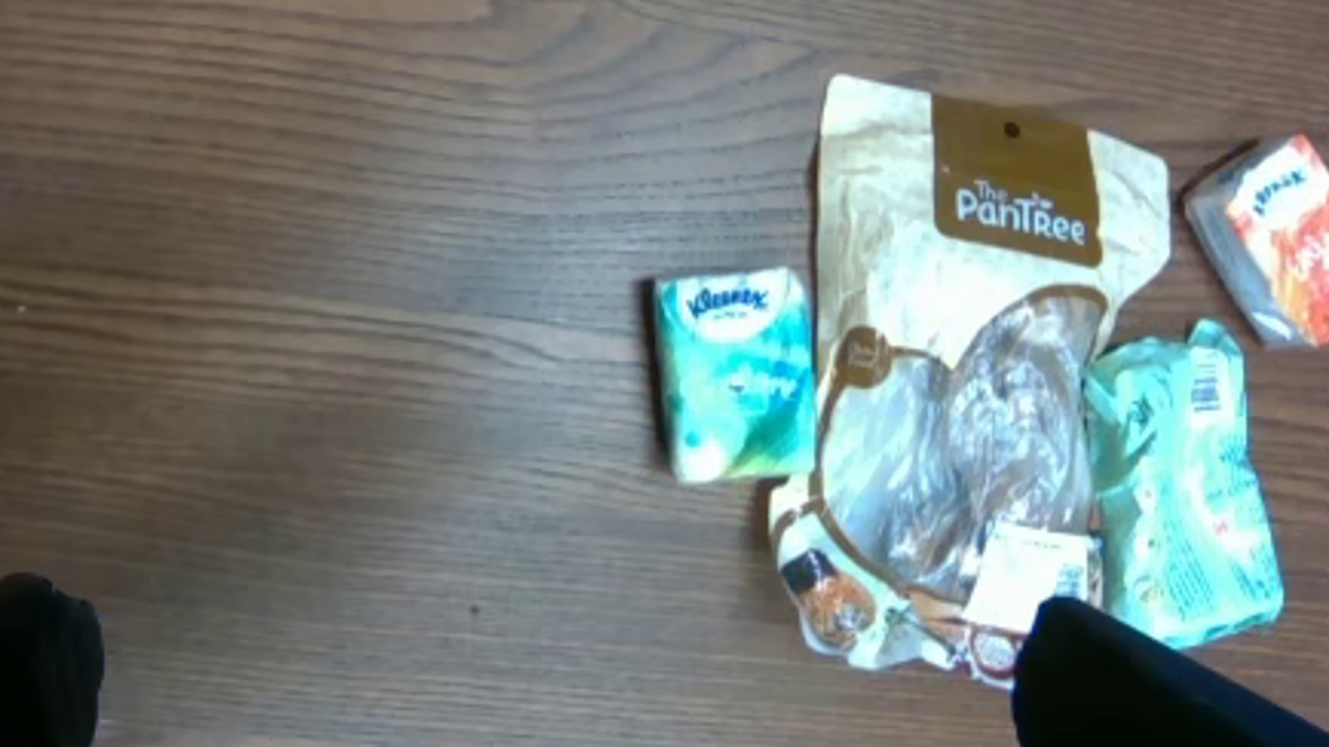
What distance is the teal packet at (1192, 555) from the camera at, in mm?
Around 389 millimetres
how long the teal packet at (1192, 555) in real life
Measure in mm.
Around 119 millimetres
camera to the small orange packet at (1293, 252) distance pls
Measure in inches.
Around 15.8 inches
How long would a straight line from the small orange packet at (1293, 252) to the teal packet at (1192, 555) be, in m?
Around 0.131 metres
